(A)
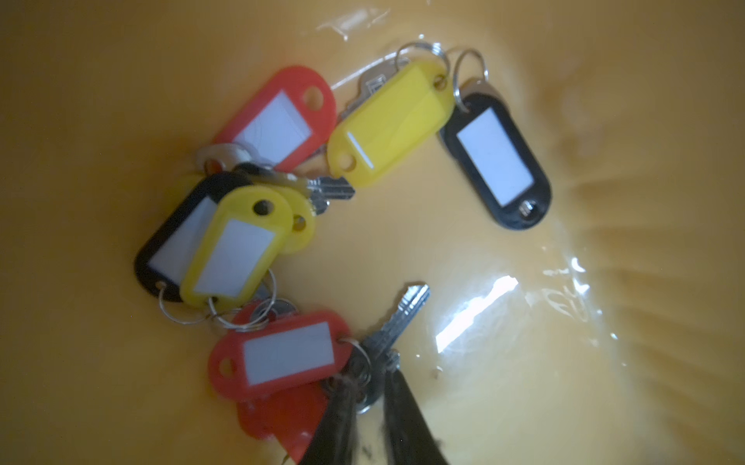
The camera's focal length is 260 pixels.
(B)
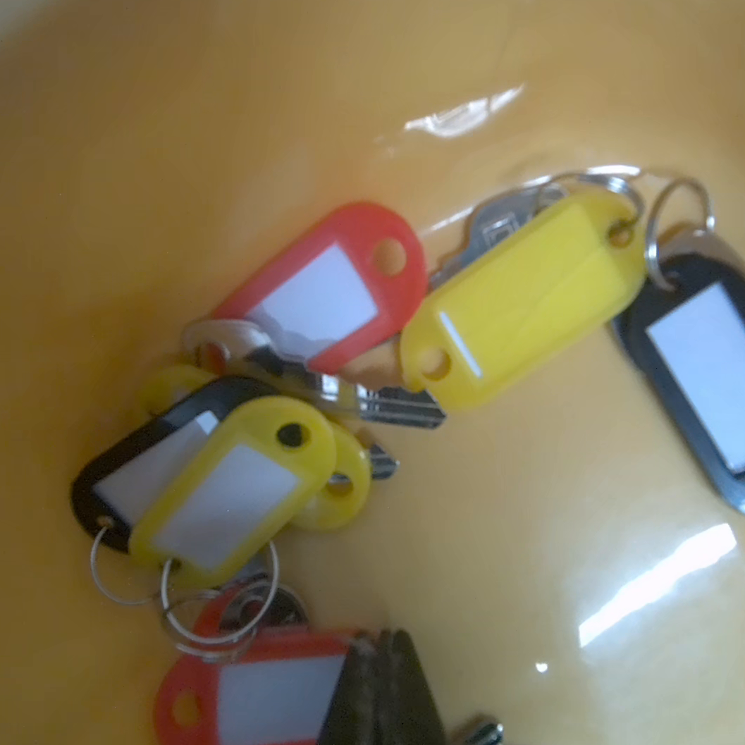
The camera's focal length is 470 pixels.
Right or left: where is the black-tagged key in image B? Right.
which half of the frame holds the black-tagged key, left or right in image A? Left.
